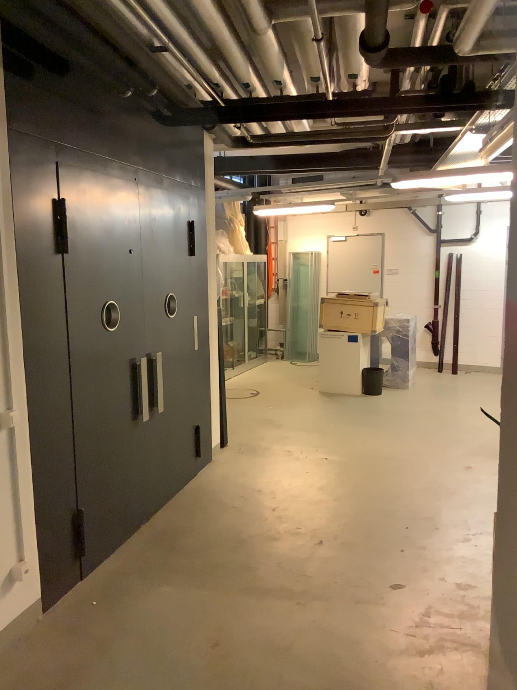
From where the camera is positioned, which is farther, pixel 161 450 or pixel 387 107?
pixel 161 450

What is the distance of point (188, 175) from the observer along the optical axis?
2.27 m

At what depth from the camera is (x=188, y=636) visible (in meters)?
2.88

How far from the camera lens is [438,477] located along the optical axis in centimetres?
482

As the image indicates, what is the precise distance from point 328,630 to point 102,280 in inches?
93.0

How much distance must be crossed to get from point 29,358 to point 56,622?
4.56 feet

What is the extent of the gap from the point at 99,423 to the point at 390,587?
1990 millimetres

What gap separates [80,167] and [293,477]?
11.1ft

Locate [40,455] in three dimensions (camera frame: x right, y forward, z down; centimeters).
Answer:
(-116, 306, 63)

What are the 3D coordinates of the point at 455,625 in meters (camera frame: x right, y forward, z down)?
(1.01, 2.94, 1.47)

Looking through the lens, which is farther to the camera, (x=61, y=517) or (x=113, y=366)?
(x=113, y=366)

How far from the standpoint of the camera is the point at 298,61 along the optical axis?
11.2 feet

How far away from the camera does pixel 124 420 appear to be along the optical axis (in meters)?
3.89

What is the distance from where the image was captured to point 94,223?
11.2 feet

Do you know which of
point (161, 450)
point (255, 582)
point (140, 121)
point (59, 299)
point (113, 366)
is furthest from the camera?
point (161, 450)

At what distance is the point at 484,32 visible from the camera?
3.17 metres

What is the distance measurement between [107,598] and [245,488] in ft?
5.66

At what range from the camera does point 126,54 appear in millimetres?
2434

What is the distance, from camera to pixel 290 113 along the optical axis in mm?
3436

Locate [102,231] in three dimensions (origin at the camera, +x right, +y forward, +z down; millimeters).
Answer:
(-951, 3518, -647)

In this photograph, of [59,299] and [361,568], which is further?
[361,568]

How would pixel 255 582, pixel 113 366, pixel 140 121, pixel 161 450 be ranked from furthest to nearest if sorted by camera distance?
pixel 161 450 → pixel 113 366 → pixel 255 582 → pixel 140 121

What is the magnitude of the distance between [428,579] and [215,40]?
326cm
